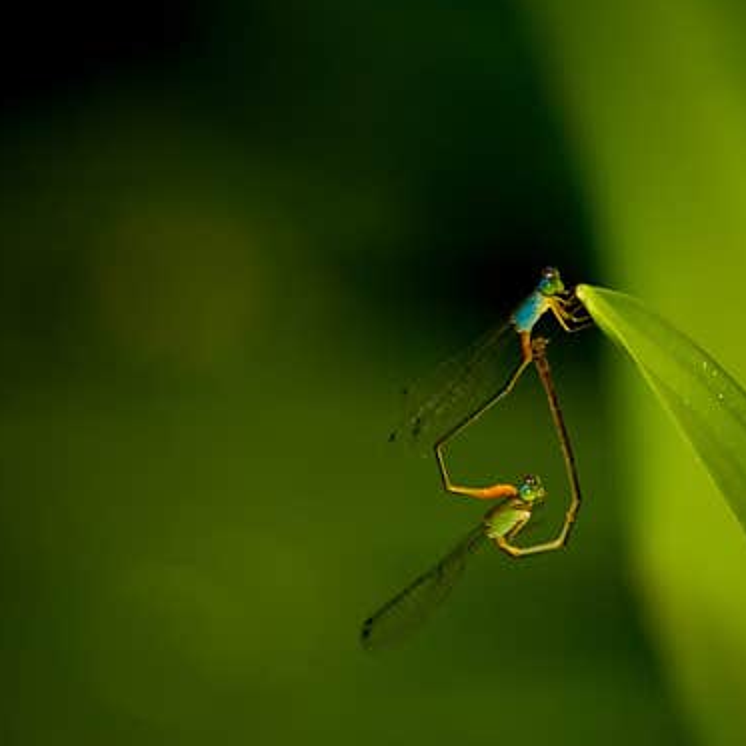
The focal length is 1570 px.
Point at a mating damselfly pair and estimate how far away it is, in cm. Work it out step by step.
Location: (459, 415)
Edge pixels: (387, 643), (551, 267)
Apparent span = √((551 - 387)² + (643 - 267)²) = 410 px
Real span ≈ 3.2 cm
Depth = focal length · real span / apparent span = 1570 · 3.2 / 410 = 12.3 cm
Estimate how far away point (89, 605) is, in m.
0.126
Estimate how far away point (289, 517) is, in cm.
12.6
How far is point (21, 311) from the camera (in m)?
0.131
